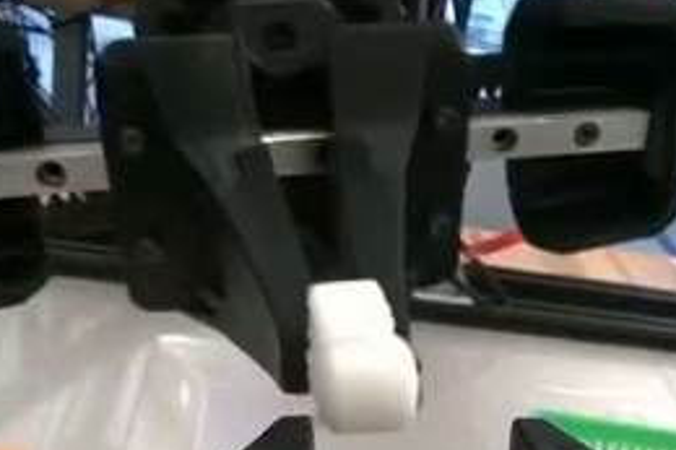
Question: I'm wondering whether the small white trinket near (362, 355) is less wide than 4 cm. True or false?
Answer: True.

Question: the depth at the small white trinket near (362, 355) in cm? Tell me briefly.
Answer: The small white trinket near (362, 355) has a depth from the camera of 12.2 cm.

